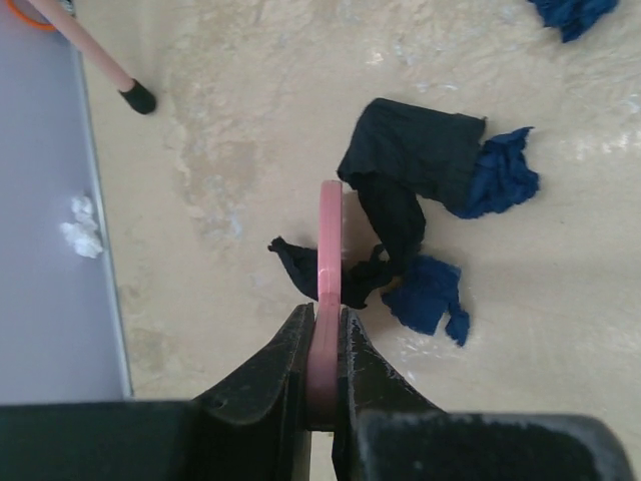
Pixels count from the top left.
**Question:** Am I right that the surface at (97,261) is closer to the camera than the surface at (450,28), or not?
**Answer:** No.

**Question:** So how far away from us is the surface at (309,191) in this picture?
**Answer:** Around 12.0 in.

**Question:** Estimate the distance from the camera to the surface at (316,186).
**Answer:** Around 11.9 in.

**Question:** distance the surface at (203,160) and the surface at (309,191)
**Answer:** Around 4.0 in.

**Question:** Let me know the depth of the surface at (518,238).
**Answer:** Around 9.4 in.

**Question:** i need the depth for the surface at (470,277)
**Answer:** Around 10.1 in.

